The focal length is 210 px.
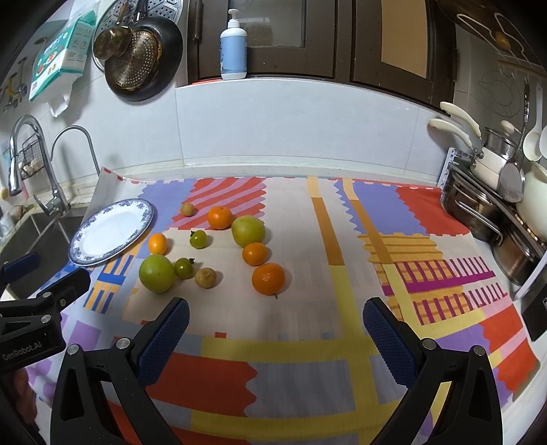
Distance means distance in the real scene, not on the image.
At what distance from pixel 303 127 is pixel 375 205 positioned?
241mm

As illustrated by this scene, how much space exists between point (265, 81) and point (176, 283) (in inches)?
16.68

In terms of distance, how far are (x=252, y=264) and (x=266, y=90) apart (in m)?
0.365

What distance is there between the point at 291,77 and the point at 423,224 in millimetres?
462

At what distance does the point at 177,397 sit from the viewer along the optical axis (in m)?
0.148

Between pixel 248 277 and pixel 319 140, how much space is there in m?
0.357

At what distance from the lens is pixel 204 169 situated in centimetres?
48.3

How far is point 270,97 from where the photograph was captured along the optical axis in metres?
0.389

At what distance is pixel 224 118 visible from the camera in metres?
0.417

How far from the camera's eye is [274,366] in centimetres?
18.7

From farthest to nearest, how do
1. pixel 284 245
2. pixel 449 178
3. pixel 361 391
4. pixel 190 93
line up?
pixel 449 178
pixel 190 93
pixel 284 245
pixel 361 391

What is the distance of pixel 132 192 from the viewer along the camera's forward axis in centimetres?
46.7

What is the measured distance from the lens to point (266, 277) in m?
0.242

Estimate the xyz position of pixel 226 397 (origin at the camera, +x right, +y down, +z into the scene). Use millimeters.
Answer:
(-49, 158, 157)

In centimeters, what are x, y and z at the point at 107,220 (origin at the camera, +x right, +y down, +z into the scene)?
(-39.1, -3.6, 37.1)

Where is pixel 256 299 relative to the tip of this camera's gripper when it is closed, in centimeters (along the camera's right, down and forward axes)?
(-2.7, 4.3, 12.3)

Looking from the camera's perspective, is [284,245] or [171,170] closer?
[284,245]

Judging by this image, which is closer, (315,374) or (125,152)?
(315,374)

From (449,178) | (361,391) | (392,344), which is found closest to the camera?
(392,344)

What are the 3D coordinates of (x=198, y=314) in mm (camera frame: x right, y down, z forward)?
(-95, 95, 230)

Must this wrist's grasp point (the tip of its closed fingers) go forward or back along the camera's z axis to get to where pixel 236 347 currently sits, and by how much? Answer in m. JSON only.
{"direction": "forward", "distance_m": 0.073}

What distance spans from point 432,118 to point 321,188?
14.80 inches

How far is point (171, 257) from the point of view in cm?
30.1

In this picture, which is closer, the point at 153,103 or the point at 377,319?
the point at 377,319

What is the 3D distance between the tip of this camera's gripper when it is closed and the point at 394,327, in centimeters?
7.5

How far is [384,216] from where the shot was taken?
406mm

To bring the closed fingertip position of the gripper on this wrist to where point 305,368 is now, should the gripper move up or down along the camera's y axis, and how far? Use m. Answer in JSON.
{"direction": "down", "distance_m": 0.100}
